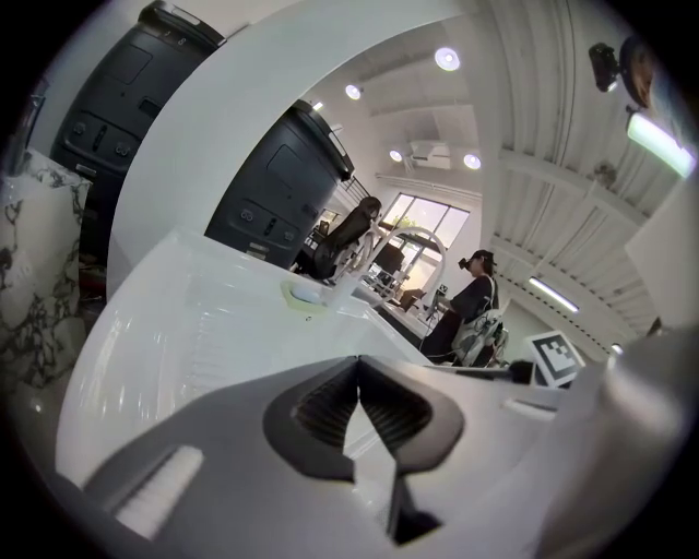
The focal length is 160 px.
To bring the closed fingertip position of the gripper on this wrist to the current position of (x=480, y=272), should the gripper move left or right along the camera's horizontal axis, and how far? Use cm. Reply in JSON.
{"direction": "right", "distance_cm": 92.0}

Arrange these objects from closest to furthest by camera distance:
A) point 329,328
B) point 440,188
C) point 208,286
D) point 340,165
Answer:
point 208,286 < point 329,328 < point 340,165 < point 440,188

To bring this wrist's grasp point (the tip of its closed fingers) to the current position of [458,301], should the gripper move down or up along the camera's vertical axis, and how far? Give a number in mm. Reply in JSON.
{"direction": "down", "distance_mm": 89}

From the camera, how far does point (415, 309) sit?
149.2cm

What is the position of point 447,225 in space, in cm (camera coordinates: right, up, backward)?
(324.3, 182.3, -500.5)

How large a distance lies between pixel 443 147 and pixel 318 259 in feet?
17.937

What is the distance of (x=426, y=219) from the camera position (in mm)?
5445

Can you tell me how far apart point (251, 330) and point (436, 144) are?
6.101 meters

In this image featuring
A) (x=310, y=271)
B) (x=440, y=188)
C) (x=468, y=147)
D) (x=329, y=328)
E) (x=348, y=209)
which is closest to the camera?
(x=329, y=328)

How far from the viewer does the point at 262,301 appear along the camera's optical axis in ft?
1.023

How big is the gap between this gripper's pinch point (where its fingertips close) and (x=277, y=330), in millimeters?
307

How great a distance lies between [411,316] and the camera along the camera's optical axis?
56.45 inches

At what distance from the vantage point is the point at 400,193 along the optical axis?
612.8 cm

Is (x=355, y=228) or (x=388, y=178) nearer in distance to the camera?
(x=355, y=228)

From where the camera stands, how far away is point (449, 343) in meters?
0.910

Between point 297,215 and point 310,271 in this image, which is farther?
point 310,271

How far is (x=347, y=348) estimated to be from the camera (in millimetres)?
569

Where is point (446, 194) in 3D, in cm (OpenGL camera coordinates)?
(330.5, 295.3, -495.1)

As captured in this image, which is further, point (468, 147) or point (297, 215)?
point (468, 147)

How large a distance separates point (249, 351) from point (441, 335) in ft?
3.469

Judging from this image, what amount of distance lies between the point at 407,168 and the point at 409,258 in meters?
3.357

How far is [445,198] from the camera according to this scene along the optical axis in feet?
16.626

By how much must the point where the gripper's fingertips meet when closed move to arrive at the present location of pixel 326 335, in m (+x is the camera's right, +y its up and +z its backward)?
(-0.085, -0.117, -0.365)

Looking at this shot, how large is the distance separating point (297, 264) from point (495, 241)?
141.42 inches

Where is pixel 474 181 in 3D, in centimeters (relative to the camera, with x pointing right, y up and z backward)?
(373.7, 296.7, -390.1)

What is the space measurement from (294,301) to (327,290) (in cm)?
14.2

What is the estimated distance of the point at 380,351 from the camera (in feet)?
1.802
